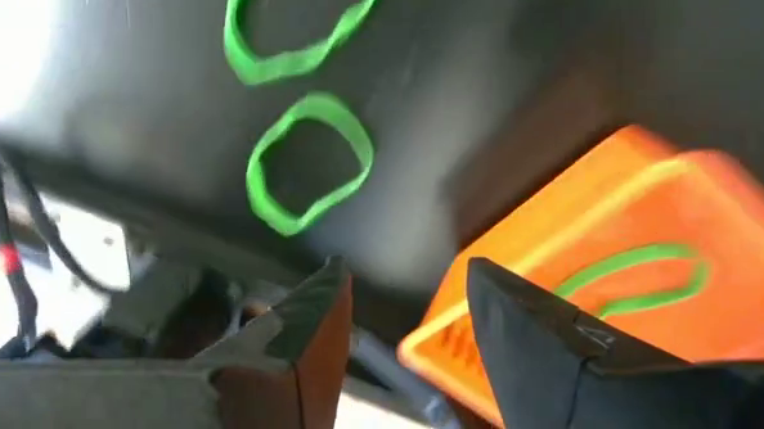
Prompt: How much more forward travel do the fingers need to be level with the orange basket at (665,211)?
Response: The orange basket at (665,211) lies ahead of the gripper tips, along the gripper axis, by 60 millimeters.

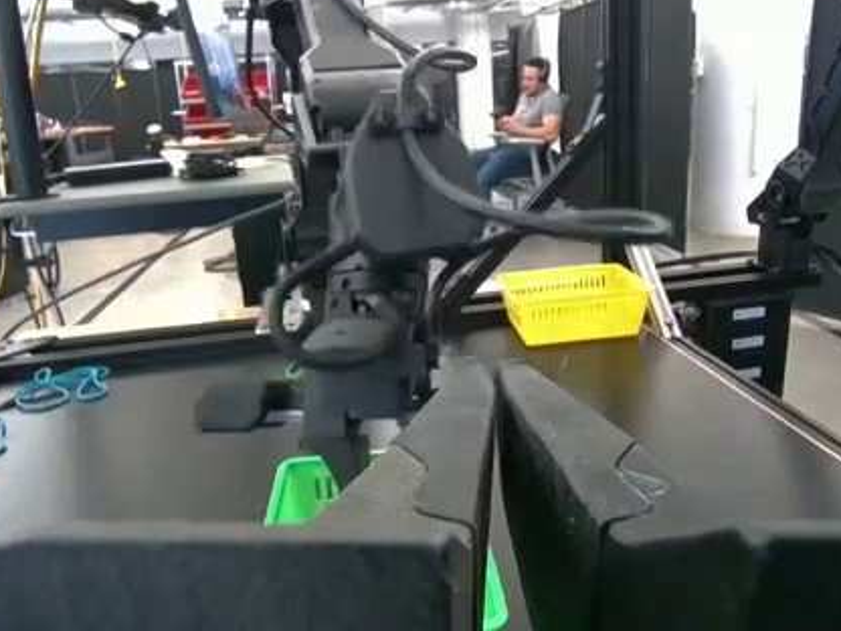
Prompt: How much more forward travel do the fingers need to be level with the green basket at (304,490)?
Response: The green basket at (304,490) lies ahead of the gripper tips, along the gripper axis, by 234 millimeters.

